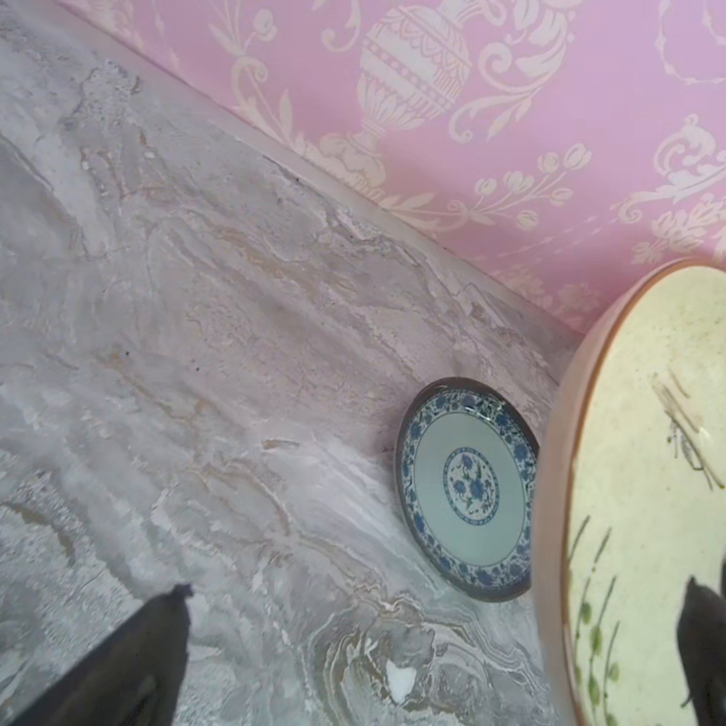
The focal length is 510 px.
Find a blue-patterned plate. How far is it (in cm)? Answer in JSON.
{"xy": [467, 450], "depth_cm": 40.0}
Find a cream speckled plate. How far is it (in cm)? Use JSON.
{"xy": [680, 481], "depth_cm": 20.5}
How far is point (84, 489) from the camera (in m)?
0.249
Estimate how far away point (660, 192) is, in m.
0.457
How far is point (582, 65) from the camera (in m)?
0.380
